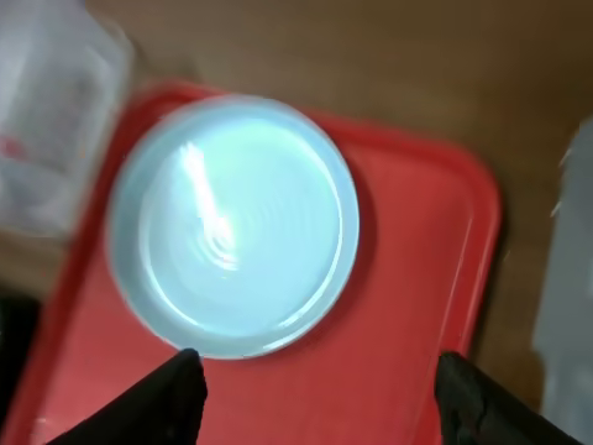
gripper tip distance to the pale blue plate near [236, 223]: 222 millimetres
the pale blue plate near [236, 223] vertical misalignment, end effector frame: 57 millimetres down
